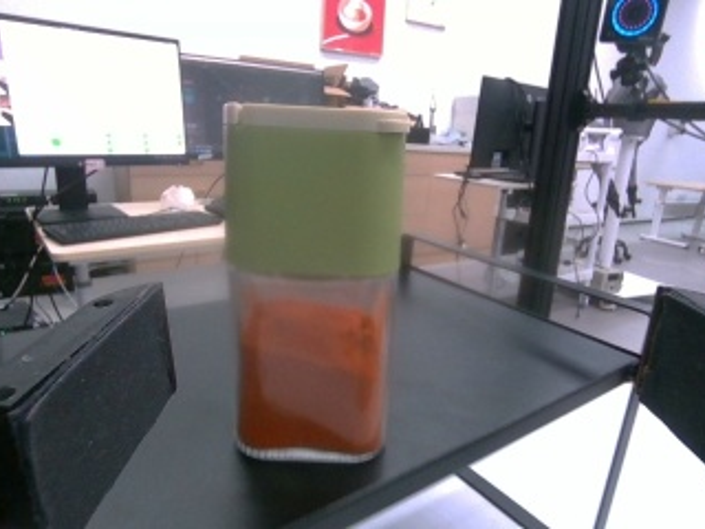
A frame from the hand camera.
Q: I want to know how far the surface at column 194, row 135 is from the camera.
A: It's 59.2 in away.
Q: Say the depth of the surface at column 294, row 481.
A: The surface at column 294, row 481 sits about 6.7 in away.
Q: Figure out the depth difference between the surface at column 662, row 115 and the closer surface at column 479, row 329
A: Roughly 31.8 in.
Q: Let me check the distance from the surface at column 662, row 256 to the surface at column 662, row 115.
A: Just about 134.7 in.
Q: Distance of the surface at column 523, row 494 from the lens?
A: 14.6 in.
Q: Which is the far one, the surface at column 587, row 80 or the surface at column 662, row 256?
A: The surface at column 662, row 256 is the more distant one.
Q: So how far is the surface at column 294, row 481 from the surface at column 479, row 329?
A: About 7.3 in, straight-line.
